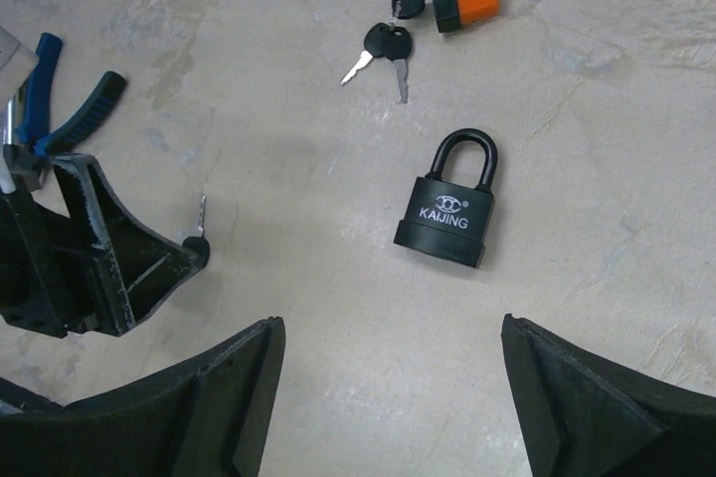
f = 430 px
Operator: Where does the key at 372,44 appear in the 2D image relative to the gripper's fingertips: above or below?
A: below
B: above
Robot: B
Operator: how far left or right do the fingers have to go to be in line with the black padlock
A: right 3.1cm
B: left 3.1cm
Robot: A
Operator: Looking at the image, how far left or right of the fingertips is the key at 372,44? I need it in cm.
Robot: Left 1.4cm
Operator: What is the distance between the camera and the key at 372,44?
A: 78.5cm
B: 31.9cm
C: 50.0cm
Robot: B
